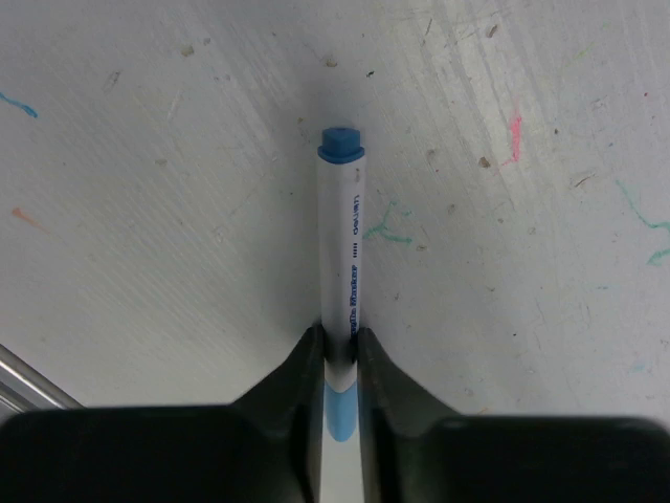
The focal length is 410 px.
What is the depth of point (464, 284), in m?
0.138
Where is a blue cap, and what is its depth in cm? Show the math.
Location: (340, 149)
Opposite edges: (320, 146), (360, 146)
Apparent span = 360 − 320 = 40 px
Physical span ≈ 1.0 cm
Distance = focal length × physical span / apparent span = 410 × 1.0 / 40 = 10.2 cm
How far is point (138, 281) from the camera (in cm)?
14.1
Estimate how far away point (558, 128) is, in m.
0.111
